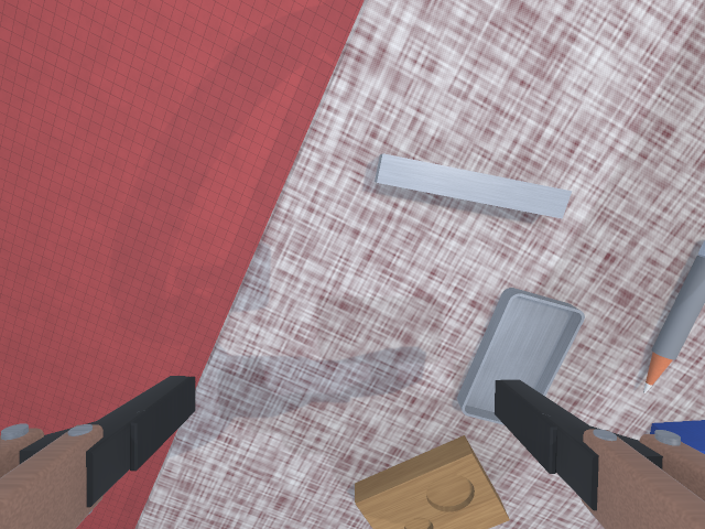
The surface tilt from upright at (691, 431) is 0 degrees.
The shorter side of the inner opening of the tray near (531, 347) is 40 mm.
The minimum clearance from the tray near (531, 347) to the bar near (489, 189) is 42 mm.
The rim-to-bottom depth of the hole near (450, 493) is 4 mm.
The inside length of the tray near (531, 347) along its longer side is 76 mm.
